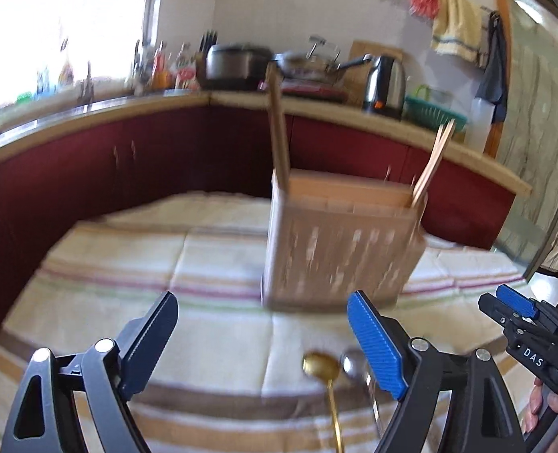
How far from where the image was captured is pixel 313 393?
19.5 centimetres

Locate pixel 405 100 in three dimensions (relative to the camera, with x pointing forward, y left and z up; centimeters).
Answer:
(79.4, -50.9, 49.7)

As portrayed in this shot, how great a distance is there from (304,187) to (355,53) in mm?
1117

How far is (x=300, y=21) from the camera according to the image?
0.990m

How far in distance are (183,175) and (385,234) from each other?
2.674 feet

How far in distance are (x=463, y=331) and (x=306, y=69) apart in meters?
0.931

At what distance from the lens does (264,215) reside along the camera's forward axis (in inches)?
18.79

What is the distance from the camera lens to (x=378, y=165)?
645 millimetres

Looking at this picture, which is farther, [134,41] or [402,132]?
[134,41]

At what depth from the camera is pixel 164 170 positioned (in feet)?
2.534

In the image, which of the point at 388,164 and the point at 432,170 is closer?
the point at 432,170

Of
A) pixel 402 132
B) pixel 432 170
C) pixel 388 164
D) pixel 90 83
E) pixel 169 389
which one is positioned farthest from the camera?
pixel 90 83

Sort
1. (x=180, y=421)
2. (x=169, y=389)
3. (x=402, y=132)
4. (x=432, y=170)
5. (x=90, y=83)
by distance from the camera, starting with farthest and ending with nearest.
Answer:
(x=90, y=83) → (x=402, y=132) → (x=432, y=170) → (x=169, y=389) → (x=180, y=421)

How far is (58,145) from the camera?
1.314 feet

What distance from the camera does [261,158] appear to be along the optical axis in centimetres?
84.0

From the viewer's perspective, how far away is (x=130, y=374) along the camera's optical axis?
57 mm

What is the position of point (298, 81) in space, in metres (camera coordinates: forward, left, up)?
(0.824, -0.082, 0.551)

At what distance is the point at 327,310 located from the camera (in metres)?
0.277

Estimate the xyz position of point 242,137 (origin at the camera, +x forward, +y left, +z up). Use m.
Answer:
(0.842, 0.130, 0.320)

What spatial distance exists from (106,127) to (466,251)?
95.4cm

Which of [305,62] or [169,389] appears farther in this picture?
[305,62]

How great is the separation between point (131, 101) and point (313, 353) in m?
0.760

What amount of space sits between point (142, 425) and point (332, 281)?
0.238 metres
